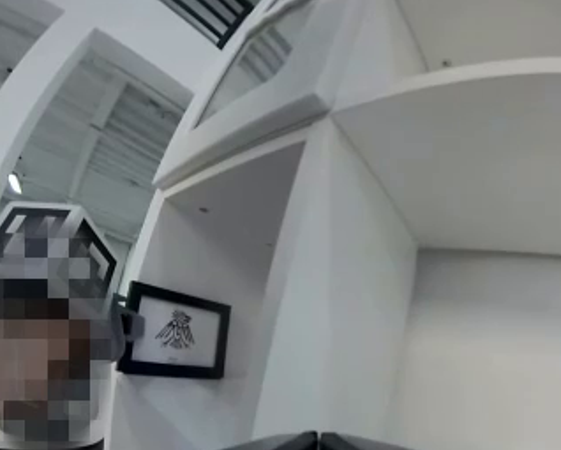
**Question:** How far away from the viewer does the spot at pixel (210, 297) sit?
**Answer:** 39.2 centimeters

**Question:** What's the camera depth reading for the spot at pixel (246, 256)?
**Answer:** 44.7 centimeters

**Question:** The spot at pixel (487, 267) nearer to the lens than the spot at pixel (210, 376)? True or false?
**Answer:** True

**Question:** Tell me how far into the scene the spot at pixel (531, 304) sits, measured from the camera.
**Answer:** 20.7 centimeters

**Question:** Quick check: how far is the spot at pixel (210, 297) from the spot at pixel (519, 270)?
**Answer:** 42.1 centimeters

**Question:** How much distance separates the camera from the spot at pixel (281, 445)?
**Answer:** 7.7 centimeters

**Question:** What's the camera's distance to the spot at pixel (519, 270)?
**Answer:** 23.3 centimeters

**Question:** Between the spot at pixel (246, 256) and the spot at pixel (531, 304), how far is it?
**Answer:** 41.3 centimeters

